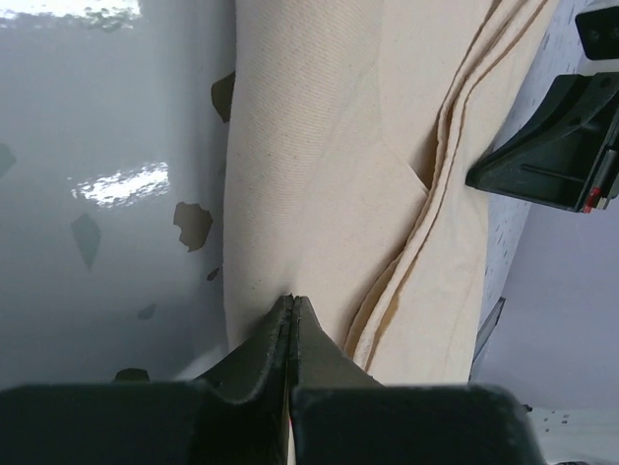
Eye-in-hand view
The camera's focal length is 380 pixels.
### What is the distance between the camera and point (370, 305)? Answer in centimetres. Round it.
About 21 cm

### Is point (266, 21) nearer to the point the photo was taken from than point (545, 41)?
Yes

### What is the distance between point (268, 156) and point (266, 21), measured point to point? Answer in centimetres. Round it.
About 3 cm

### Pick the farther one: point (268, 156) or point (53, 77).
Point (268, 156)

